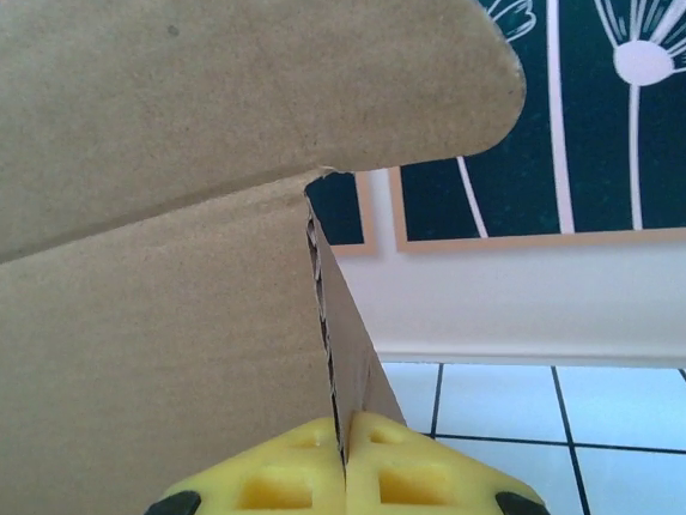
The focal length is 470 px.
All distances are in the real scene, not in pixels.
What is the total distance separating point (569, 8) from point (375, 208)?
222mm

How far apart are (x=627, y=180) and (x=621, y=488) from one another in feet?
0.785

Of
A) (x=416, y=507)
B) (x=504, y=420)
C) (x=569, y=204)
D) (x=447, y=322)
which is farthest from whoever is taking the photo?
(x=447, y=322)

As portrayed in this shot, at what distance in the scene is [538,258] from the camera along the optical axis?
0.436 metres

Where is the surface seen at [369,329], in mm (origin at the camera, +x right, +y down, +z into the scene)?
(28, 77, 504)

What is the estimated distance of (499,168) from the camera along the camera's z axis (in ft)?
1.372

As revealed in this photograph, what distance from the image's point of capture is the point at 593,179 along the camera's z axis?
0.402 m

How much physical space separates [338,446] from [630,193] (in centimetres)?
41.1

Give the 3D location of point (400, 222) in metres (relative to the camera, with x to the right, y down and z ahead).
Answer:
(0.055, -0.034, 0.459)

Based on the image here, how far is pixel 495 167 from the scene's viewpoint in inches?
16.48

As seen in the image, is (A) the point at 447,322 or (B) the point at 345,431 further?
(A) the point at 447,322

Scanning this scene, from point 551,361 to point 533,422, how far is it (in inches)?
3.44

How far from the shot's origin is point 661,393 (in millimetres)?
377

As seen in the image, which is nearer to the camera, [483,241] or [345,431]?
[345,431]

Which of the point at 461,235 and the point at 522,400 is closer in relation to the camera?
the point at 522,400

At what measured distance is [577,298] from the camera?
0.438m

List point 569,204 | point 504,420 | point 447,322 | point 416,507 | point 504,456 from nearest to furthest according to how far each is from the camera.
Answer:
point 416,507, point 504,456, point 504,420, point 569,204, point 447,322

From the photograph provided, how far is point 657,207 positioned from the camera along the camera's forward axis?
397mm

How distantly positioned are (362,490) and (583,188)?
1.340 feet

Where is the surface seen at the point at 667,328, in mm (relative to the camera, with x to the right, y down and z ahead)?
(291, 64, 424)

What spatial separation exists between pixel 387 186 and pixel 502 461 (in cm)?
25.3

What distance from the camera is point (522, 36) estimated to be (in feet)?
1.236

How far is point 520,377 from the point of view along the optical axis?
421 mm
